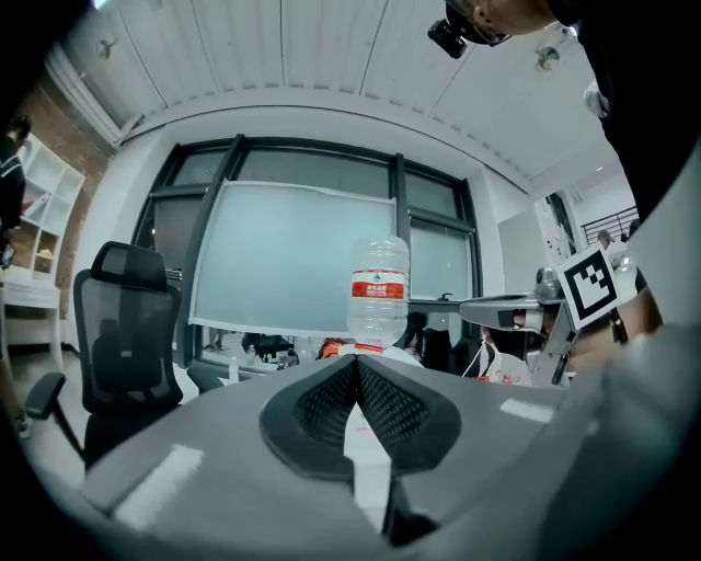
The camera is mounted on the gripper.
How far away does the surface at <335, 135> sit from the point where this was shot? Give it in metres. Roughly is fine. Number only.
1.27
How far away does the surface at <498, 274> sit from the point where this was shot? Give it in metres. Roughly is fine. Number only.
1.22
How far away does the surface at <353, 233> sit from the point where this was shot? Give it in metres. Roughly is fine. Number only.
1.30
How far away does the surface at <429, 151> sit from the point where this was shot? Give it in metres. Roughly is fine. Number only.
1.35
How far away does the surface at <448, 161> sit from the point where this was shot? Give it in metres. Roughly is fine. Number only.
1.42
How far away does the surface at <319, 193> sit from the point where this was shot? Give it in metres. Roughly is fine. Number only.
1.30
